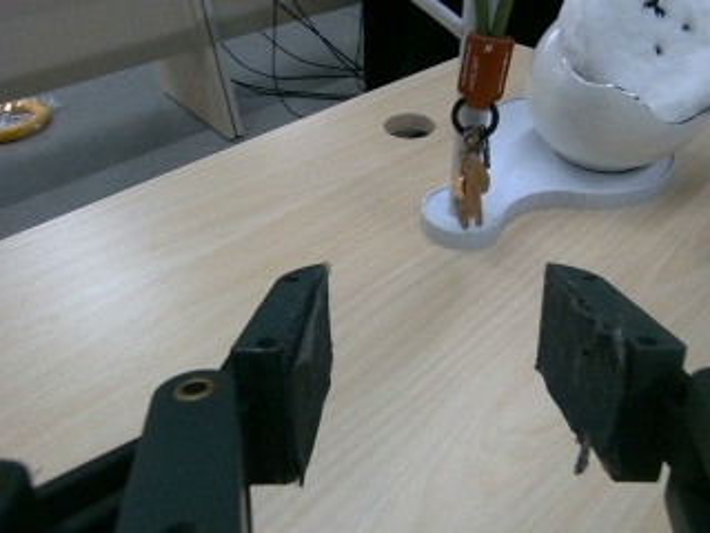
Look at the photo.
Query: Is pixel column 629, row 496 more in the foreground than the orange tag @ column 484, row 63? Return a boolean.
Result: true
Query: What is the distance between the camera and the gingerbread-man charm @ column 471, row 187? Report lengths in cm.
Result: 29.0 cm
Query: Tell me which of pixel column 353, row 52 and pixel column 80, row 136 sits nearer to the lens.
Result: pixel column 80, row 136
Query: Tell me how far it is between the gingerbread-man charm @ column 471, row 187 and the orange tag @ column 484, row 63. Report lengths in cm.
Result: 7.3 cm
